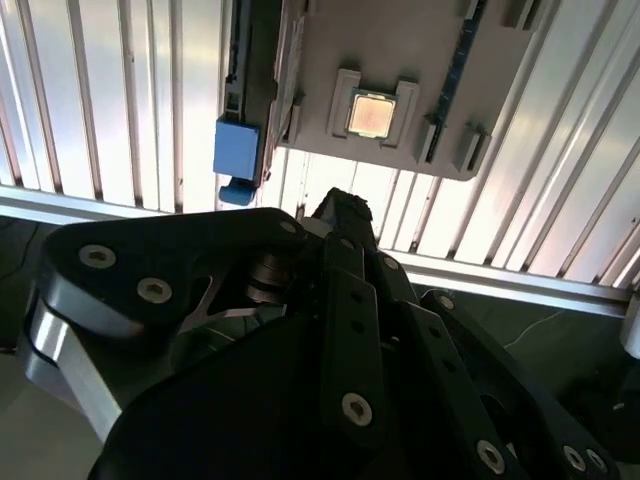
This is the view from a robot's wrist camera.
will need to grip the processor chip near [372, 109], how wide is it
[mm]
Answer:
I'd say 33 millimetres.
